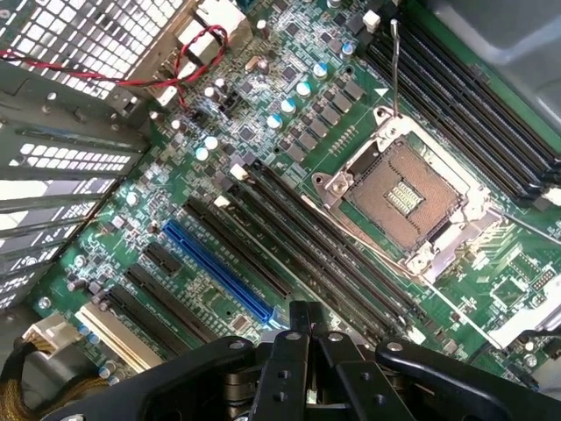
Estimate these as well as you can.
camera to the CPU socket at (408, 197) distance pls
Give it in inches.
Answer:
about 8.6 inches
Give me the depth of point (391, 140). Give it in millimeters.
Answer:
about 214 millimeters
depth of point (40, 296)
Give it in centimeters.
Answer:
about 24.3 centimeters
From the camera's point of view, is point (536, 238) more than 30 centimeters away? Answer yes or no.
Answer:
no
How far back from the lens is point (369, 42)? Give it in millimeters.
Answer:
about 193 millimeters
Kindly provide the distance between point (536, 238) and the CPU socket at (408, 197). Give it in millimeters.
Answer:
about 85 millimeters
